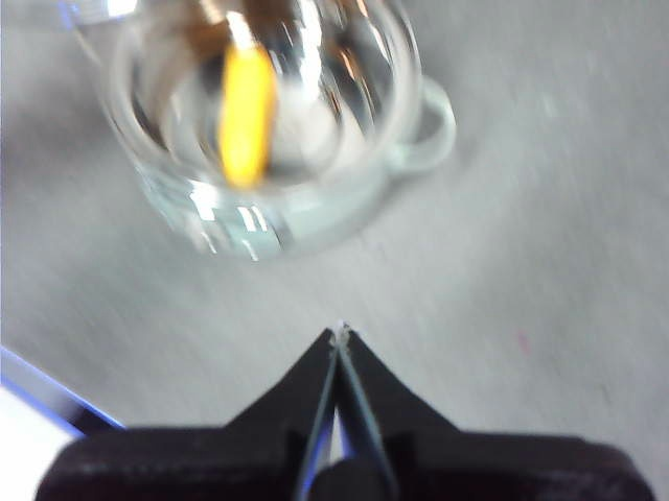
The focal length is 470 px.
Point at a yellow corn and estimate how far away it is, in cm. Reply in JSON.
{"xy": [249, 78], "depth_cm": 38.8}
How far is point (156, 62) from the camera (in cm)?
39.1
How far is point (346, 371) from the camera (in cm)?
10.4
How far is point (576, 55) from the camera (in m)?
0.540
